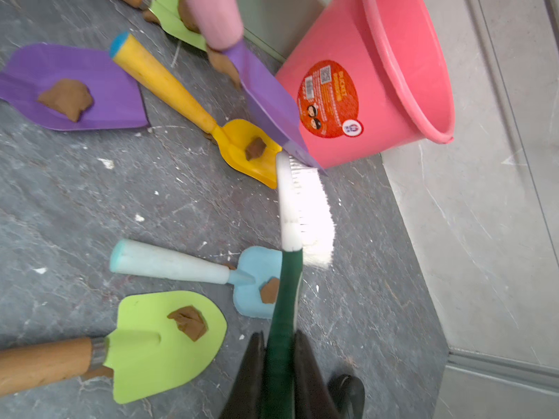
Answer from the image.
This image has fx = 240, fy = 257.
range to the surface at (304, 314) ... 13 in
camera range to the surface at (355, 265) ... 16 in
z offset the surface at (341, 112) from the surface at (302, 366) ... 7 in
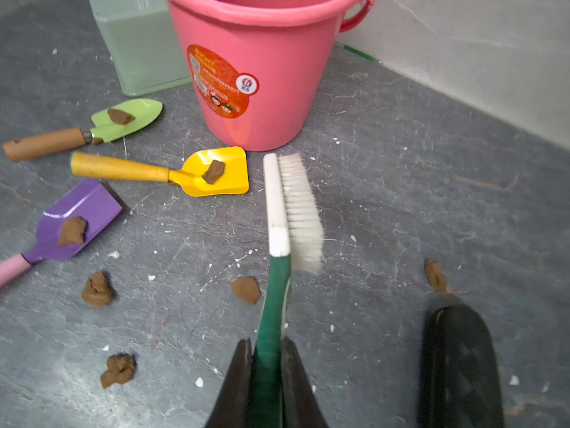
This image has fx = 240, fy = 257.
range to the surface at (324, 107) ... 16 in
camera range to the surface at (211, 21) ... 8 in
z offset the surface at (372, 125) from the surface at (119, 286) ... 6 in
